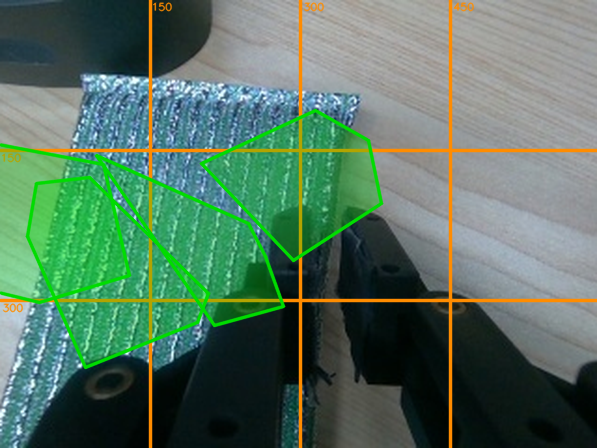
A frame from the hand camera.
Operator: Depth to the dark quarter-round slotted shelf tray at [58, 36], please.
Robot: 120 millimeters
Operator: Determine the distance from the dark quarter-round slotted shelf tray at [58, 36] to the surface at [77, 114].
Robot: 31 millimeters
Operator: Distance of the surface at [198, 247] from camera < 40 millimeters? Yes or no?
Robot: No
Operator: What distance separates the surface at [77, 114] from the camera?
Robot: 145 millimeters
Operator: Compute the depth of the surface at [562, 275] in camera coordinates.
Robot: 127 millimeters
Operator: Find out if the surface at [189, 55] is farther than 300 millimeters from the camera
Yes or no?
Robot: No
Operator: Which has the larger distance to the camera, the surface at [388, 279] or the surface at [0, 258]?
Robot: The surface at [0, 258]
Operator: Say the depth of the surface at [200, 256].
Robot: 106 millimeters
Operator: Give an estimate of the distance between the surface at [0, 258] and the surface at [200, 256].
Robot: 80 millimeters
